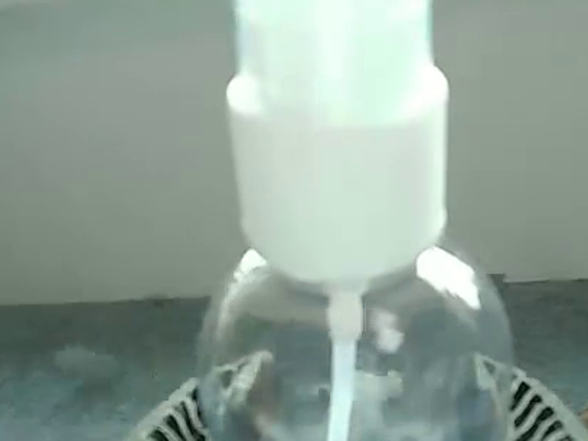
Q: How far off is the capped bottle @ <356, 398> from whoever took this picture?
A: 8.4 cm
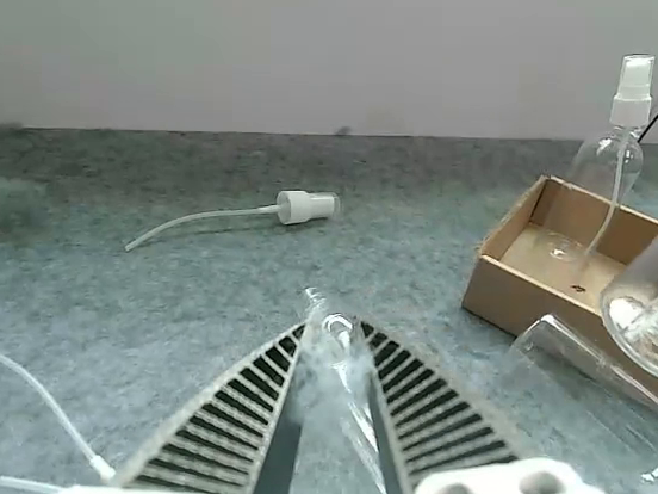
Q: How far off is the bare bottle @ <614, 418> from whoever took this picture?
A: 27.0 cm
